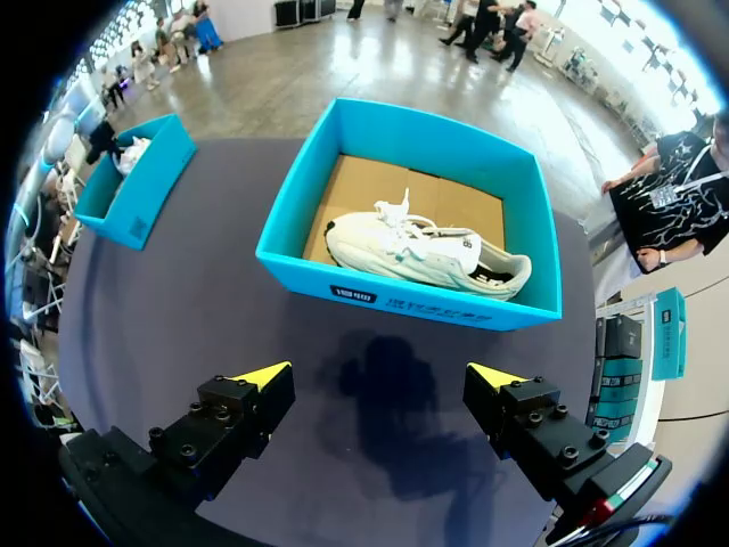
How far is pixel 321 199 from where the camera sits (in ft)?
1.308

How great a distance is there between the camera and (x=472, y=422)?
1.063 feet

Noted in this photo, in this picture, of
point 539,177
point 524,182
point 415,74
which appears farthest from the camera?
point 415,74

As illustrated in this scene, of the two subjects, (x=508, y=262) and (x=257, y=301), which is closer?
(x=508, y=262)

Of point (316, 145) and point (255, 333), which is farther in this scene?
point (255, 333)

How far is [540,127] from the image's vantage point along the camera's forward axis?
6.479ft

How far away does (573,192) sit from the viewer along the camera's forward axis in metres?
1.685

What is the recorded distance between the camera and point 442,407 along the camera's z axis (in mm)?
328

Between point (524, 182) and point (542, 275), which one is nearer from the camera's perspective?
point (542, 275)

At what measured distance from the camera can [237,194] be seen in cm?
39.5

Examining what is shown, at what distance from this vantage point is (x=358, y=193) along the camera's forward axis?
16.15 inches

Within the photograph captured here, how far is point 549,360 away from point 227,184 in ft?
2.445

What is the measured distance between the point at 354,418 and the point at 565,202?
7.609ft

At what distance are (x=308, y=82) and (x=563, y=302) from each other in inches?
103.83

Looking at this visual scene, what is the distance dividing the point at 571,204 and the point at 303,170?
2351 millimetres

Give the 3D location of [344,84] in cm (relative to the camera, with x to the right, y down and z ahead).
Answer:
(-34.5, -186.4, 171.3)

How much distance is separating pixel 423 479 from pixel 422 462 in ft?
0.122

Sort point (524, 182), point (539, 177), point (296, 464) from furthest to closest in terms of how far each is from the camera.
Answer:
point (524, 182), point (539, 177), point (296, 464)

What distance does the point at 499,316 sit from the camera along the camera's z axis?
0.897 ft

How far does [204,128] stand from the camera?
56.36 inches

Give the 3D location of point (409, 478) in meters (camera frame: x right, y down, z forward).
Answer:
(0.046, 0.319, 0.288)

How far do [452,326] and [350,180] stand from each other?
314 millimetres

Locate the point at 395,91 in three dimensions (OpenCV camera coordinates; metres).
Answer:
(0.142, -1.770, 1.742)
